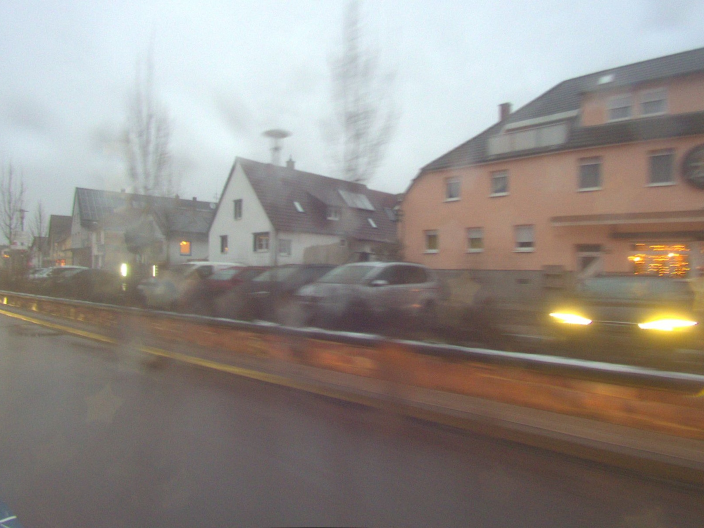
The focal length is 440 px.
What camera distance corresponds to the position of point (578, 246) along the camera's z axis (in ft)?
64.3

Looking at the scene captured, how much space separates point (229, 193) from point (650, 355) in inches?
1191

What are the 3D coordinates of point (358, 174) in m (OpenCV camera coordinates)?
(0.10, -1.45, 7.28)

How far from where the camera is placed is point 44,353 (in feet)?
28.0

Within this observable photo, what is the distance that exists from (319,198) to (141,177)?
23.4 metres

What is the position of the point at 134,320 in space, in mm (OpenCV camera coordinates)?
(-4931, 1260, 9602)

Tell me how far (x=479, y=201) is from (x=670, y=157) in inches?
292

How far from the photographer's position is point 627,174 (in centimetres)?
1873

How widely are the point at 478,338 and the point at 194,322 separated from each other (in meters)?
5.57

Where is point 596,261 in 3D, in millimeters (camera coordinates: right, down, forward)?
(10414, -122, 19607)

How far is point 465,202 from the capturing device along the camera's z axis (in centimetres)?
2259

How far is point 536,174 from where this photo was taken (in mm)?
20605

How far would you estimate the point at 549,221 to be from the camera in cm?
2022

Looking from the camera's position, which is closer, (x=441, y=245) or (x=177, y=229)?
(x=177, y=229)

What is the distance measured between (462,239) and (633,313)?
59.0ft

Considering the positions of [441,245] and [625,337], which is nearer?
[625,337]

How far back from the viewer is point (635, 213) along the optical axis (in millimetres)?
18525

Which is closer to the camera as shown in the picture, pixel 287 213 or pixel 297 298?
pixel 297 298

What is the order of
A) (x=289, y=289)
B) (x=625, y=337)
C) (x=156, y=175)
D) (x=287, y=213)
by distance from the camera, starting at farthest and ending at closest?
(x=287, y=213) → (x=156, y=175) → (x=289, y=289) → (x=625, y=337)

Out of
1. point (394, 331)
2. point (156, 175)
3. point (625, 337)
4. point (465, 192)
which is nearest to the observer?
point (625, 337)

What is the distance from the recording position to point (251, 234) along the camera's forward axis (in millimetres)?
29850

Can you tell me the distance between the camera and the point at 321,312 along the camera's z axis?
711 cm

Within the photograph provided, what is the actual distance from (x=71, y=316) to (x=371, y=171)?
10.0 meters
